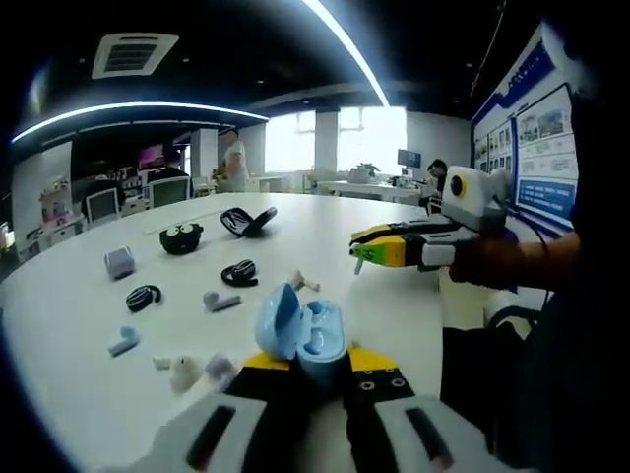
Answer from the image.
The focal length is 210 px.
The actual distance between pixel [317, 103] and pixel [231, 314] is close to 5.29 m.
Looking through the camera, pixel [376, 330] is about 0.14 m away.
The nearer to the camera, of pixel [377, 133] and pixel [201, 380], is pixel [201, 380].
